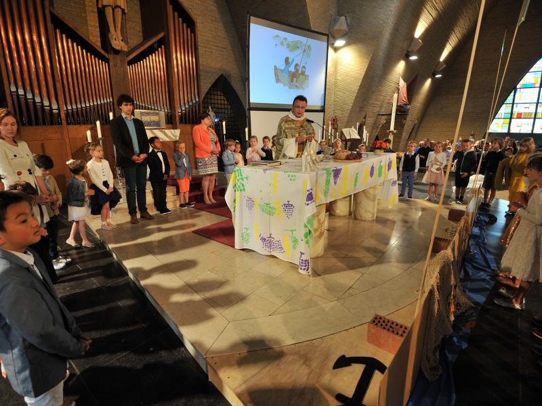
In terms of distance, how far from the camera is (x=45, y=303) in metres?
1.22

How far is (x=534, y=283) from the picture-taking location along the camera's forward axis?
317 cm

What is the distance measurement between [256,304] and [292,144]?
7.59ft

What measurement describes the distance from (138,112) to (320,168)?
200 inches

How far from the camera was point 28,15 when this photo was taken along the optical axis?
522cm

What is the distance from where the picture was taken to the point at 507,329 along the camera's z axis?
2.36 m

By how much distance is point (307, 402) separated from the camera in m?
1.58

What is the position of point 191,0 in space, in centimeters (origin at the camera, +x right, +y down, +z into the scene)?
(-232, -588, 806)

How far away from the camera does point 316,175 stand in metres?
2.90

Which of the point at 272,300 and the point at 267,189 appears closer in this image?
the point at 272,300

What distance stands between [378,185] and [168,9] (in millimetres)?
6689

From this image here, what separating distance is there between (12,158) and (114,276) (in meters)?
1.52

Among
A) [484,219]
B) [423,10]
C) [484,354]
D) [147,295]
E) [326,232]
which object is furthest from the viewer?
[423,10]

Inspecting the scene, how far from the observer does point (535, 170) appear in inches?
94.7

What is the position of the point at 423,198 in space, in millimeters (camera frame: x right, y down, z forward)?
(3556, -104, 6779)

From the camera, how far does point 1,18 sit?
491cm

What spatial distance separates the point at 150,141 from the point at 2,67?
3.12m

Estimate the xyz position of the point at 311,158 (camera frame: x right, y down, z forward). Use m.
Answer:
(0.43, -0.48, 3.06)

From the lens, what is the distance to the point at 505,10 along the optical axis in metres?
16.3

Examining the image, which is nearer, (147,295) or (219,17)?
(147,295)

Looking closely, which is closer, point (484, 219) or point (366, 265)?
point (366, 265)

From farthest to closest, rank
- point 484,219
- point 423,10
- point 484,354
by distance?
point 423,10 → point 484,219 → point 484,354

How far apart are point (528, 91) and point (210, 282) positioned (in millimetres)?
24212
